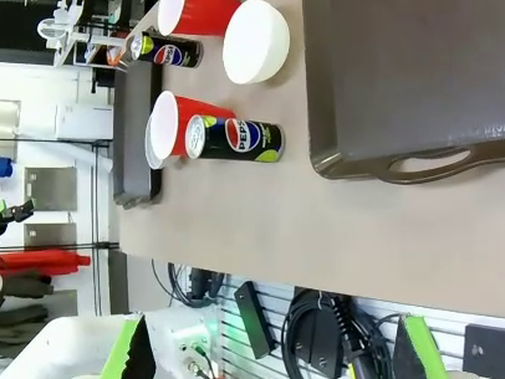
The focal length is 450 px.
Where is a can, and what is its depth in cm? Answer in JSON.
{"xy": [213, 137], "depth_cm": 51.0}
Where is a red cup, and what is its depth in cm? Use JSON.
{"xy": [193, 9], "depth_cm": 59.3}
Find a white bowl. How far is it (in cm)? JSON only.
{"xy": [256, 36], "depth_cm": 53.2}
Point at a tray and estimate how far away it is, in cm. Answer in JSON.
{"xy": [437, 59], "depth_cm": 37.3}
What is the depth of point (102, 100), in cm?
377.1
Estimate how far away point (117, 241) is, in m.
4.00
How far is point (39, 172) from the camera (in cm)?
364.1
